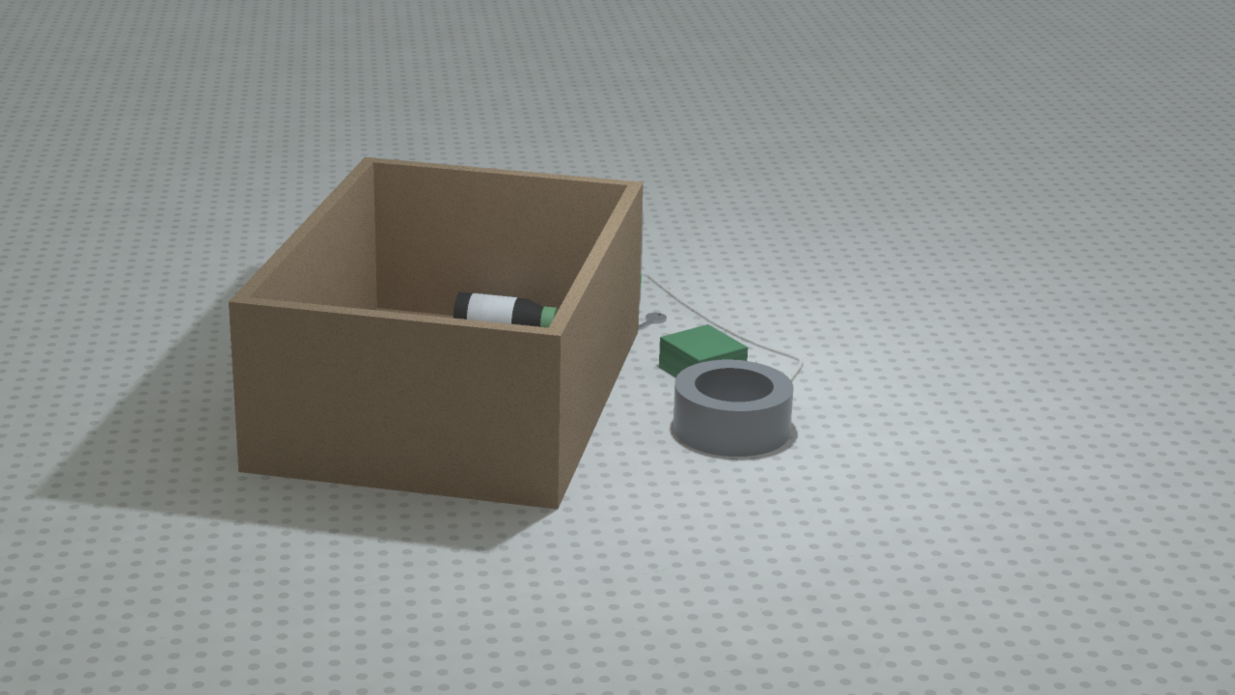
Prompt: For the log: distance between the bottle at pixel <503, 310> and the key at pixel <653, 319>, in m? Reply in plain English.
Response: They're about 0.18 m apart.

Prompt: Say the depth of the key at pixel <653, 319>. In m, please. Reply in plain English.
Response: The key at pixel <653, 319> sits about 2.19 m away.

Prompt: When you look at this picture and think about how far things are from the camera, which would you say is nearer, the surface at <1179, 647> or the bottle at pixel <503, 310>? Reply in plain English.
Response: It looks like the surface at <1179, 647> is nearer.

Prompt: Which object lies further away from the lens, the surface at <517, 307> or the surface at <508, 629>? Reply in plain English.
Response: The surface at <517, 307> is the more distant one.

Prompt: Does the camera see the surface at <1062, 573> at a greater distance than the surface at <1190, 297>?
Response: nope

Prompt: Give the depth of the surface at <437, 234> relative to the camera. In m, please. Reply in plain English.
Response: Somewhere near 2.15 m.

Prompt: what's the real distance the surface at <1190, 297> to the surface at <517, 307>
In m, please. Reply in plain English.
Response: Best guess: 0.77 m.

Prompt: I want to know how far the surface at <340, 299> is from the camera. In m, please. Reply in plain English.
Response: Close to 2.06 m.

